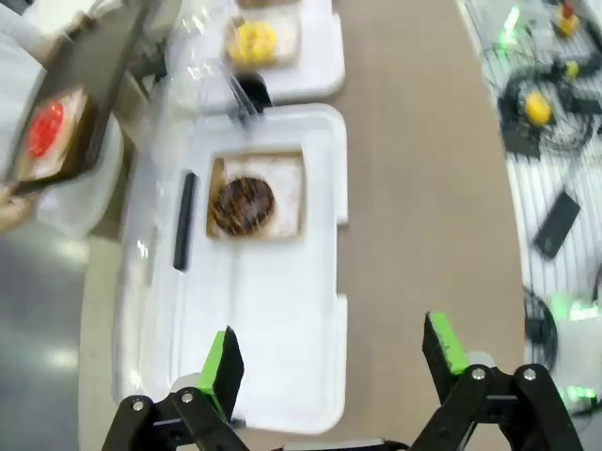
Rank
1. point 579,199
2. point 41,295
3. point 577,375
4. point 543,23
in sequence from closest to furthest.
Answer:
point 577,375
point 579,199
point 543,23
point 41,295

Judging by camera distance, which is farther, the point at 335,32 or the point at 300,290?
the point at 335,32

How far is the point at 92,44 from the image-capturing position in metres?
0.48

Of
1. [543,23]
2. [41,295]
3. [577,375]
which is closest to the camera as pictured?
[577,375]

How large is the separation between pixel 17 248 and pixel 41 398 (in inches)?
40.62

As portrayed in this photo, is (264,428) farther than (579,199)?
No

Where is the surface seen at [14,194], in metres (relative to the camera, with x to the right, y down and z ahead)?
(-0.448, -0.057, 0.396)

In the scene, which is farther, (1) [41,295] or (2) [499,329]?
(1) [41,295]

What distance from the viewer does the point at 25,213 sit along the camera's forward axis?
0.42 meters

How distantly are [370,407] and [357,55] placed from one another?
560 mm

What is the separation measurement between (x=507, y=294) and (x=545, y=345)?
0.19 metres

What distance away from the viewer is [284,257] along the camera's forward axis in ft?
1.55

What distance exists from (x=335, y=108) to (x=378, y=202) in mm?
173

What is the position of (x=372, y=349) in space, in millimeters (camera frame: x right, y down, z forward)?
(94, 158, 424)

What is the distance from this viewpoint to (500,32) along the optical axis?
0.65 meters

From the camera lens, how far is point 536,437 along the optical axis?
6.3 cm

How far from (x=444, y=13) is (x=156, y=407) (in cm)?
73.6

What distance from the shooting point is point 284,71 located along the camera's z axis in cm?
55.1

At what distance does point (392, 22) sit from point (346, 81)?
177 mm

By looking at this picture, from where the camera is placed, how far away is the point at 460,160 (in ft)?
1.53

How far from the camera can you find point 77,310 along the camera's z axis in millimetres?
1530

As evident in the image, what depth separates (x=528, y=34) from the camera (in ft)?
2.01

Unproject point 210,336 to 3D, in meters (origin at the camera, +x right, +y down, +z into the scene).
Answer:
(-0.130, 0.153, 0.461)
